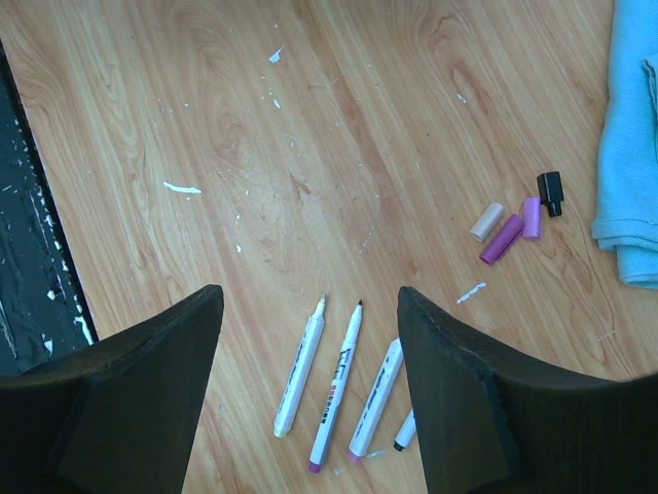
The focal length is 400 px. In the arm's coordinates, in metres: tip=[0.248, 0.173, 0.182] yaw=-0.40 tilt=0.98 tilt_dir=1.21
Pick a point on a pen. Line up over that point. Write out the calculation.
Pen: at (330, 412)
Spot straight below the gripper: (329, 293)
Offset right in the image ≈ 0.002 m
Offset up in the image ≈ -0.088 m
Image right, in the arm's axes = (cos(yaw), sin(yaw)) = (cos(-0.40), sin(-0.40)) = (0.921, -0.389)
Image up, in the arm's axes = (-sin(yaw), cos(yaw)) = (0.389, 0.921)
Move = offset right × image right + offset up × image up = 0.002 × (0.921, -0.389) + (-0.088) × (0.389, 0.921) = (-0.032, -0.082) m
Goal = tip + move = (0.248, 0.173) + (-0.032, -0.082) = (0.216, 0.091) m
Distance to move = √((-0.032)² + (-0.082)²) = 0.088 m
Lined up already (within 0.02 m)? 0.088 ≥ 0.02, so no
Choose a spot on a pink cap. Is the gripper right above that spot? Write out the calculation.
Pink cap: at (508, 236)
Spot straight below the gripper: (329, 293)
Offset right in the image ≈ 0.136 m
Offset up in the image ≈ 0.043 m
Image right, in the arm's axes = (cos(yaw), sin(yaw)) = (cos(-0.40), sin(-0.40)) = (0.921, -0.389)
Image up, in the arm's axes = (-sin(yaw), cos(yaw)) = (0.389, 0.921)
Move = offset right × image right + offset up × image up = 0.136 × (0.921, -0.389) + 0.043 × (0.389, 0.921) = (0.142, -0.013) m
Goal = tip + move = (0.248, 0.173) + (0.142, -0.013) = (0.390, 0.160) m
Distance to move = √(0.142² + (-0.013)²) = 0.143 m
Lined up (within 0.02 m)? 0.143 ≥ 0.02, so no
